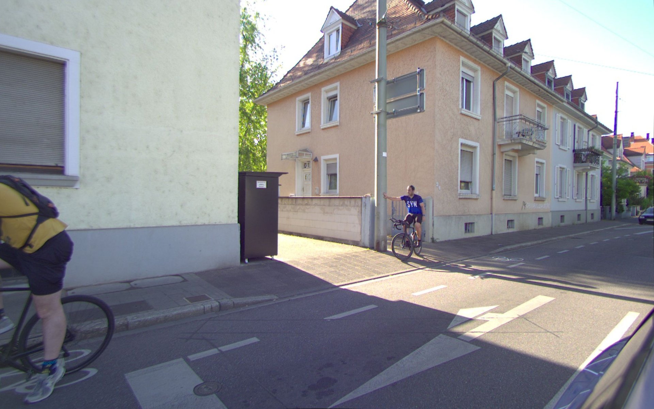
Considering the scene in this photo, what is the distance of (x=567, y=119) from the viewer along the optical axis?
22.4m

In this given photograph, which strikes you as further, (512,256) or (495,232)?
(495,232)

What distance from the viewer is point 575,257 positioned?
9500 millimetres

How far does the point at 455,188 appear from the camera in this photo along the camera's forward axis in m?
13.0

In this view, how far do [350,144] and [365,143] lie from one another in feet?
3.00

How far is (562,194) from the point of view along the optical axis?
22.1 m

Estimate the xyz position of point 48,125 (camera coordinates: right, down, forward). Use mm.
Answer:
(-4302, -1127, 5309)

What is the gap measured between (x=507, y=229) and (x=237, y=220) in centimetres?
1386

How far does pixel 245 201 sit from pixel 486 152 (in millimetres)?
11598

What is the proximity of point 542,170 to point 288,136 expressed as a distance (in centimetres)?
1478

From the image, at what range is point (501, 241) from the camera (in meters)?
12.3

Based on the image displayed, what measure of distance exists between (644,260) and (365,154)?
31.1ft

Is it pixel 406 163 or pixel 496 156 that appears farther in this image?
pixel 496 156

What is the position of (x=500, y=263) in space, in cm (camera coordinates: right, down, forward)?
(445, 151, 846)

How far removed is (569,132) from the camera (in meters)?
22.3

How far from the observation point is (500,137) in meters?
15.4

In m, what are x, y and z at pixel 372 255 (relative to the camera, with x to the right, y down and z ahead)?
(1.27, 1.36, 8.72)

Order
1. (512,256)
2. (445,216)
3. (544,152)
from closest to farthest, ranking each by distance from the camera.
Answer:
(512,256), (445,216), (544,152)

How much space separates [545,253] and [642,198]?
47.2 metres

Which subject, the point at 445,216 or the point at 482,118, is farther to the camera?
the point at 482,118

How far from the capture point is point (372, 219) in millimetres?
9943

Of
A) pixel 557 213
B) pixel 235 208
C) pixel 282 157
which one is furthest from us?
pixel 557 213

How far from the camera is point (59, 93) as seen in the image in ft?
17.7
